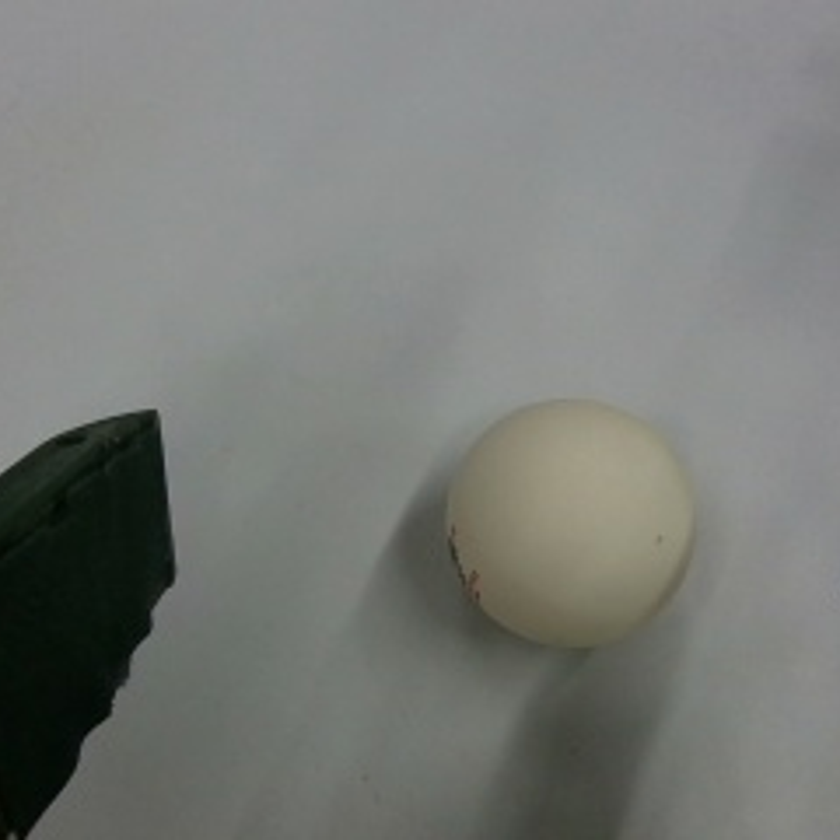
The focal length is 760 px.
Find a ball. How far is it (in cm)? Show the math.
Location: (568, 523)
Edges: (454, 485), (686, 562)
Apparent size = √((686 − 454)² + (562 − 485)²) = 244 px
Actual size ≈ 3.6 cm
Depth = focal length × actual size ÷ apparent size = 760 × 3.6 ÷ 244 = 11.2 cm
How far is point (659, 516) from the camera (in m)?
0.109
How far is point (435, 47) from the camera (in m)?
0.208
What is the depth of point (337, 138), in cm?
19.1
